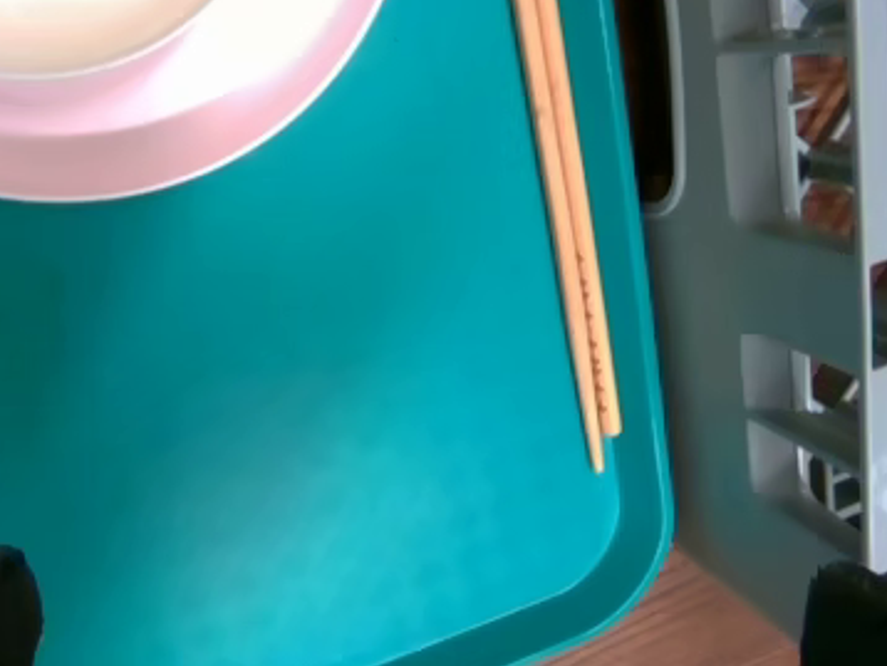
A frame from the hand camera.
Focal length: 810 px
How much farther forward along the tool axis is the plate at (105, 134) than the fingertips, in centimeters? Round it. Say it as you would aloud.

fifteen centimetres

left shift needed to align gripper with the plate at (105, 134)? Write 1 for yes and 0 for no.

1

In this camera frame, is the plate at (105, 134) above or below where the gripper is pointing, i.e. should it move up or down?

up

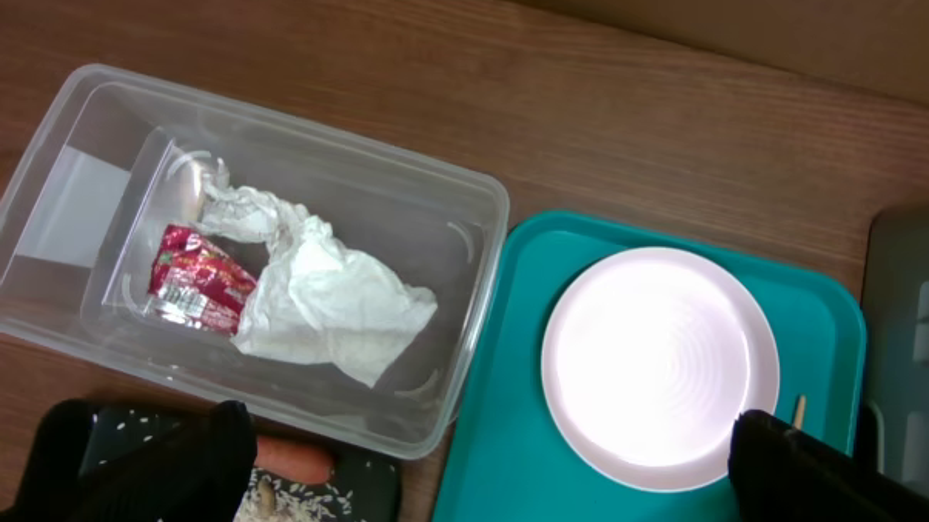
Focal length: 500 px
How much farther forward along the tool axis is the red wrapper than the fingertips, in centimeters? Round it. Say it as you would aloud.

twenty-six centimetres

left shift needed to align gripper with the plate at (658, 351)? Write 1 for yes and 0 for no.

0

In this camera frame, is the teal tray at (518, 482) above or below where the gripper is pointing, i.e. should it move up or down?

down

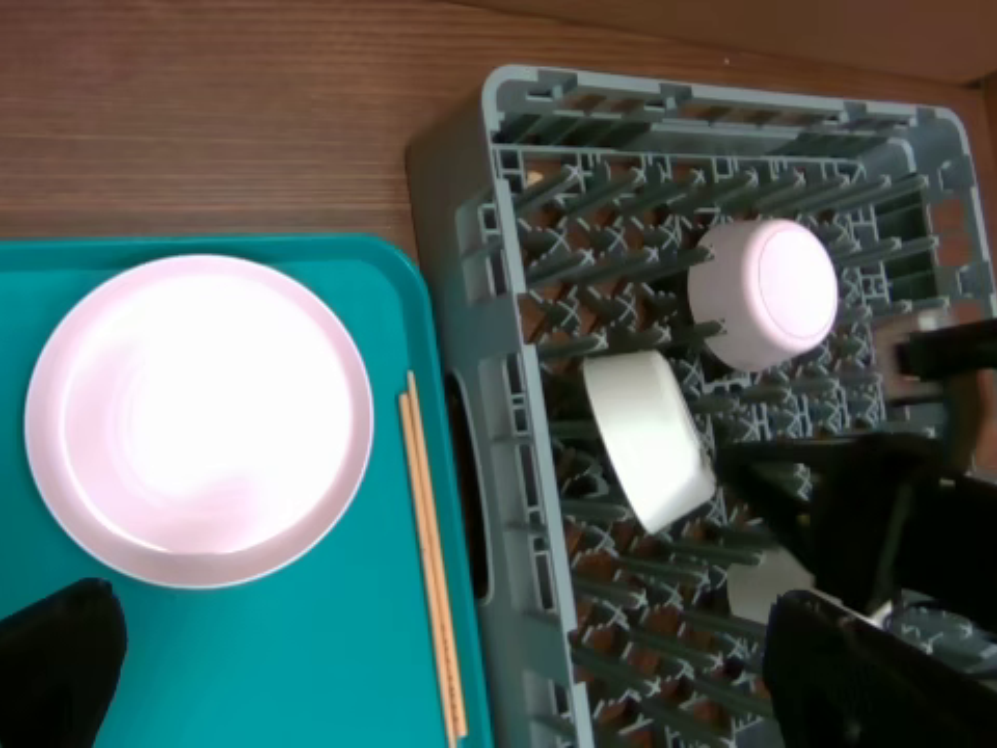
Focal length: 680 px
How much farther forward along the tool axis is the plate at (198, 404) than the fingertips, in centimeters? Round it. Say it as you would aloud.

twenty-seven centimetres

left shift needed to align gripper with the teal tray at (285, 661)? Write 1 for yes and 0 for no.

1

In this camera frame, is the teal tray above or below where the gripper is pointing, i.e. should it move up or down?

down

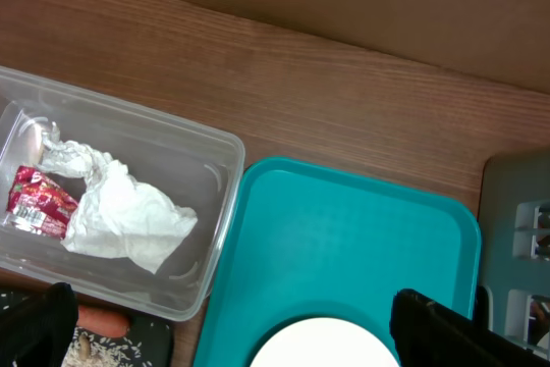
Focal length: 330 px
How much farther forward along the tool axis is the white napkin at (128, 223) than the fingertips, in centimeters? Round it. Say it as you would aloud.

twenty-five centimetres

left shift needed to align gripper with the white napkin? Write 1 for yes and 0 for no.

1

